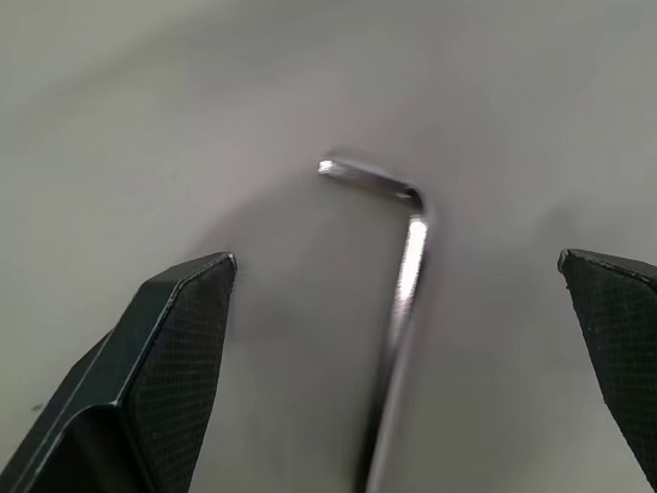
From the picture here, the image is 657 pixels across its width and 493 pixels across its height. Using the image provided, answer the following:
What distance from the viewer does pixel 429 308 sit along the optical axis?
0.108 metres

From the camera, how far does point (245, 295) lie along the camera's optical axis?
0.351 feet

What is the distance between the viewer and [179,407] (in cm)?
7.0

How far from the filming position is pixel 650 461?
0.235ft

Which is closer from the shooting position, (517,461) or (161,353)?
(161,353)

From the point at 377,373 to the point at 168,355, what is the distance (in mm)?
52

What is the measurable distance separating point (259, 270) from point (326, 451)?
42 mm

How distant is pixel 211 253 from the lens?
0.358 feet

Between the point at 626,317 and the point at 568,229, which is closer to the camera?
the point at 626,317

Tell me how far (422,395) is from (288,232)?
48 mm

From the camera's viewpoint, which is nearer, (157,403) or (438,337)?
(157,403)

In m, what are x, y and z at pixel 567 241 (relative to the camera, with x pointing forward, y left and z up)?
(0.113, -0.058, 0.001)

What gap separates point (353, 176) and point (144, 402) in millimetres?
71

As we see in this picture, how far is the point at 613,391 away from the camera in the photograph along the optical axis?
0.082 m

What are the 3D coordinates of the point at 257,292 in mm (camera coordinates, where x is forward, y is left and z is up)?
(107, 16, -10)

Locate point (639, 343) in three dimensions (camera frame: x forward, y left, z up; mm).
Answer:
(74, -50, -16)

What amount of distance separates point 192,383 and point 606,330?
7.3cm

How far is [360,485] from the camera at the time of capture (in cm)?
10.0

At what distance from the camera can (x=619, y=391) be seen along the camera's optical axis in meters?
0.080

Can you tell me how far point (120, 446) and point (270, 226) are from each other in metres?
0.062

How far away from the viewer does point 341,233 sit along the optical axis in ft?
0.365
